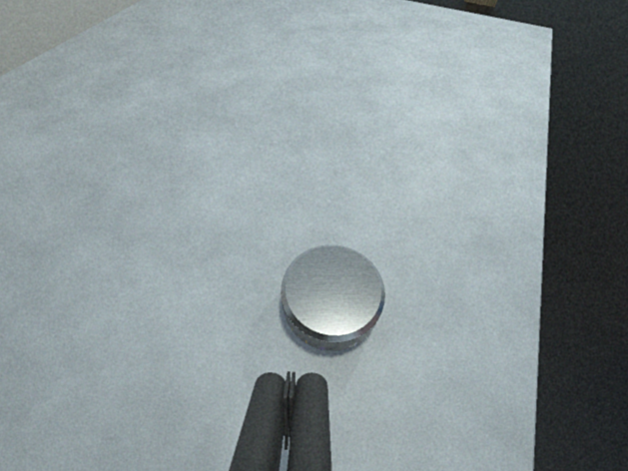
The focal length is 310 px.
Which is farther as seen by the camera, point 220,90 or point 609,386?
point 609,386

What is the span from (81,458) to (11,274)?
7.24 inches

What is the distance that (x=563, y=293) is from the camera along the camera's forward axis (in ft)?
3.894

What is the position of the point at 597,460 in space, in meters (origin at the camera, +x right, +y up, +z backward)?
(0.815, -0.648, -0.901)

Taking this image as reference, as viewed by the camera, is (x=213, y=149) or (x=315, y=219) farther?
(x=213, y=149)

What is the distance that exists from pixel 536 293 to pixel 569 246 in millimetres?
1329

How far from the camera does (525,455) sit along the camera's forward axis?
0.726 ft

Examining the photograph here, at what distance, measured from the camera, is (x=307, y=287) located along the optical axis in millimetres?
252

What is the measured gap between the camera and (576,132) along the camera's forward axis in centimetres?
172.2

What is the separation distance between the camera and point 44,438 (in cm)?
22.3

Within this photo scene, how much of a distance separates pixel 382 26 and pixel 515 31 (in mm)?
246

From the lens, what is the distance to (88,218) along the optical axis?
329 mm

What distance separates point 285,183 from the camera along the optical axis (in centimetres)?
36.1

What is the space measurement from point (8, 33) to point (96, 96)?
170 millimetres

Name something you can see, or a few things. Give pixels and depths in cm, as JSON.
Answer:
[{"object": "can", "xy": [331, 296], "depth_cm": 24.8}]

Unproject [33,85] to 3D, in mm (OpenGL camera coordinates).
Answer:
(-409, 219, -459)

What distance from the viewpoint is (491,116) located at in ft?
1.436

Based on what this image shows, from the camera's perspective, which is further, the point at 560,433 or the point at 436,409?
the point at 560,433
